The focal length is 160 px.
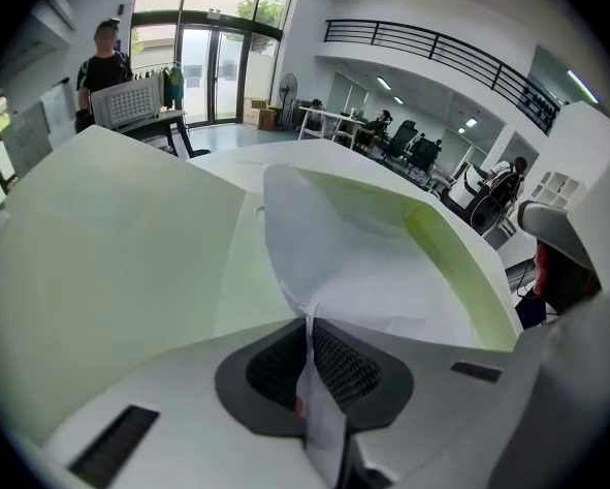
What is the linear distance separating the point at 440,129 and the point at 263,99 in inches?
289.34

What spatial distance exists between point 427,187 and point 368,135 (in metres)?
2.19

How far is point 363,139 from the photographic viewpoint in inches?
148.15

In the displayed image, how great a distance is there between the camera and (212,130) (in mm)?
3493

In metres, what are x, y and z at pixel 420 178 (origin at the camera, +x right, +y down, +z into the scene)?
(3.570, -2.048, 3.932)

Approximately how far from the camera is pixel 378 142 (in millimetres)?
3406

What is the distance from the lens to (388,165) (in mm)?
3813

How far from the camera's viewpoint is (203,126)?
362.4 centimetres

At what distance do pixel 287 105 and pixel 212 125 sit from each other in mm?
2493

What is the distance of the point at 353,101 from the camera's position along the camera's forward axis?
6.10 metres

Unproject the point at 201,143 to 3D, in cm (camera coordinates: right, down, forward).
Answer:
(-238.4, -229.9, 284.5)

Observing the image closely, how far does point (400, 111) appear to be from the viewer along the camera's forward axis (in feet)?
17.04

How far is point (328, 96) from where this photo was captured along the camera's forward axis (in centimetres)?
529.1

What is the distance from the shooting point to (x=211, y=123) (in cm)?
371.2

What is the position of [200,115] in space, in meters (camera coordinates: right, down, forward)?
(-3.117, -3.779, 3.323)
